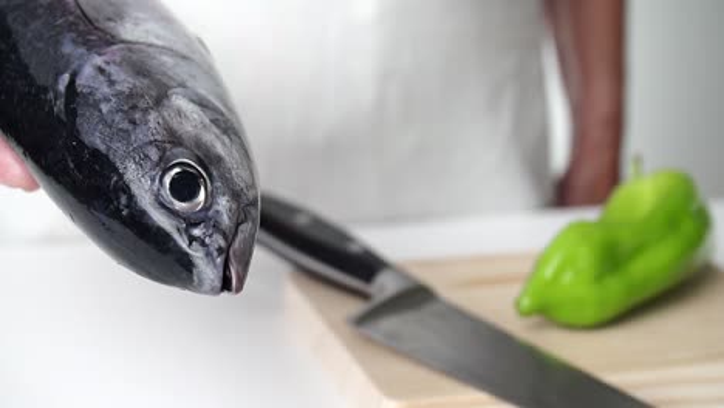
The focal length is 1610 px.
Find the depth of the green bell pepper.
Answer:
~83.2 centimeters
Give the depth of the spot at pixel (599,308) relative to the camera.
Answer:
~79.4 centimeters
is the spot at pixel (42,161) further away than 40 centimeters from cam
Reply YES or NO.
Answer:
YES
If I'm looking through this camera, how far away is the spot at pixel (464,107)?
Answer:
~106.5 centimeters
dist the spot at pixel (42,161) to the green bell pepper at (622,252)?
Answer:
~35.1 centimeters
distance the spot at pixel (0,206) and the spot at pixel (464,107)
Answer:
~30.6 centimeters
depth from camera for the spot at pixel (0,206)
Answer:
~100.0 centimeters
